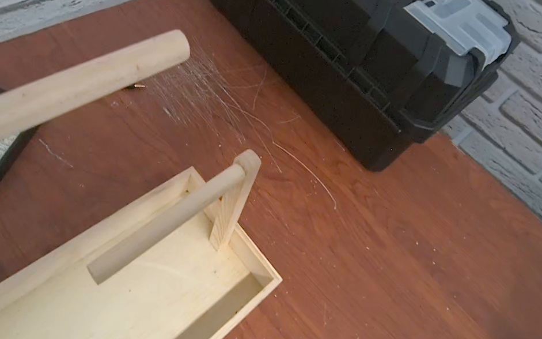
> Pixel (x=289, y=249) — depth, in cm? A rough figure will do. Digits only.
45
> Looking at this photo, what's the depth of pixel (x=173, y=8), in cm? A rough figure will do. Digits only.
61
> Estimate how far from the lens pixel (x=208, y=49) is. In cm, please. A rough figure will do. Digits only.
58
